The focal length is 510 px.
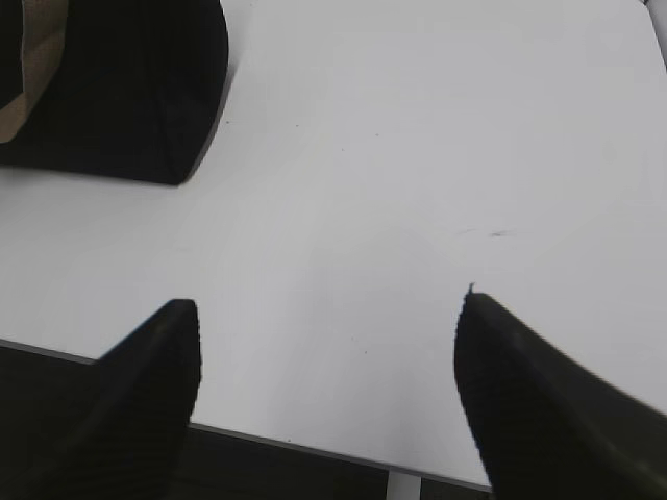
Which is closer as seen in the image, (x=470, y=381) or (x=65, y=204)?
(x=470, y=381)

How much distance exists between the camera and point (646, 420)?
7.1 centimetres

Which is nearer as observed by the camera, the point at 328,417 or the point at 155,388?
the point at 155,388

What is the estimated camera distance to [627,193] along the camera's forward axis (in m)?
0.411

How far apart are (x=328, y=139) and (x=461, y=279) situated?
6.34 inches

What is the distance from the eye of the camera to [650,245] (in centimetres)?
38.5

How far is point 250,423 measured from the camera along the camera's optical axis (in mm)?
301

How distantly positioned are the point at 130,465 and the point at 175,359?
0.076 feet

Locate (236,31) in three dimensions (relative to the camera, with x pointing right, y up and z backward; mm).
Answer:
(-97, 194, -500)

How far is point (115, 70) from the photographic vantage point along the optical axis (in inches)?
13.60

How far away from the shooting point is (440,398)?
12.38 inches

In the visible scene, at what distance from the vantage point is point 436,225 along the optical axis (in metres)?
0.385

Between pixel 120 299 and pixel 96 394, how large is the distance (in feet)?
0.928

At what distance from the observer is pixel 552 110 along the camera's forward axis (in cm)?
46.0

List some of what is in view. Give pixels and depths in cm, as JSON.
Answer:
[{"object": "bag", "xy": [115, 82], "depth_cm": 35.0}]

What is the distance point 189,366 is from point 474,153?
36.2cm

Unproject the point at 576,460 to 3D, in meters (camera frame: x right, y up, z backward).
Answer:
(0.032, -0.031, -0.069)
